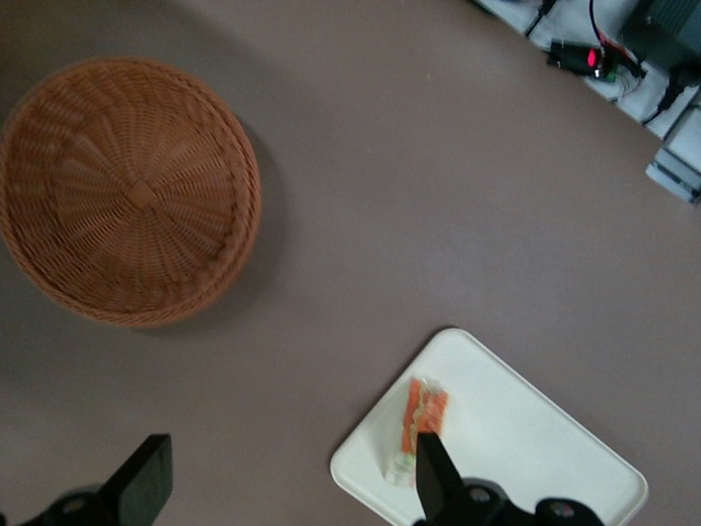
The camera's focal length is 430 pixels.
Euclidean distance pixel (590, 420) to the basket seen at (131, 197): 64.7 cm
Euclidean distance the sandwich seen at (422, 416) to the tray seen at (537, 438): 18.0 cm
Euclidean distance pixel (76, 437) to pixel (643, 335): 74.7 cm
Euclidean distance pixel (639, 433) to pixel (153, 372): 64.1 cm
Euclidean distance pixel (519, 365) to pixel (622, 288): 16.4 cm
